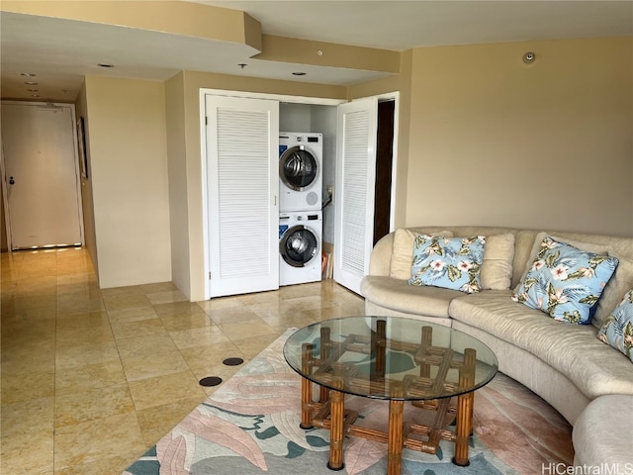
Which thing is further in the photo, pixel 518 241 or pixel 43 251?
pixel 43 251

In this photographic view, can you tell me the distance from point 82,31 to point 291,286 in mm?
3109

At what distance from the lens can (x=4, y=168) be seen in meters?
6.61

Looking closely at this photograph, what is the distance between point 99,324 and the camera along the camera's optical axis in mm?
4012

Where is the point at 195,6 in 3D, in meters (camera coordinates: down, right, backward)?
(-1.38, -0.72, -2.92)

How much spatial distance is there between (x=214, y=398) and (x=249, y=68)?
8.69 feet

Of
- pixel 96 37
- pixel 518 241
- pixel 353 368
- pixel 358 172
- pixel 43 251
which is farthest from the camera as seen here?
pixel 43 251

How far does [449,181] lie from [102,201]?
3347 millimetres

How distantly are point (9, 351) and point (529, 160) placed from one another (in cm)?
416

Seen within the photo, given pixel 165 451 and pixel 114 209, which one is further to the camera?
pixel 114 209

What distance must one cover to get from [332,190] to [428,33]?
7.07 feet

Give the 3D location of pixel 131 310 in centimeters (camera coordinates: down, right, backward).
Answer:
(65, -165, -435)

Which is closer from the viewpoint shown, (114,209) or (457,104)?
(457,104)

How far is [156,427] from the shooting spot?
2479 mm

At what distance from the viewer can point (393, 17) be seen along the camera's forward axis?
3213 mm

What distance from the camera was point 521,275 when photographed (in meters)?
3.44

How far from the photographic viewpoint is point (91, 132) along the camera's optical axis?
470 cm

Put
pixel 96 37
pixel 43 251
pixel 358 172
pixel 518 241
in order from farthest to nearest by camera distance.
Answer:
pixel 43 251 > pixel 358 172 > pixel 518 241 > pixel 96 37

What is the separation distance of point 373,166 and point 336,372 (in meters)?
2.70

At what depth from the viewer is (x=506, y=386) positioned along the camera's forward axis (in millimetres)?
2926

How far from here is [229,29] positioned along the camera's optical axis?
3070 mm

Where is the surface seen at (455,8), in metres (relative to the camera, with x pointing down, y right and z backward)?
(-1.40, 0.85, -3.00)

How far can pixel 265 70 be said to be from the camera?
4152 mm
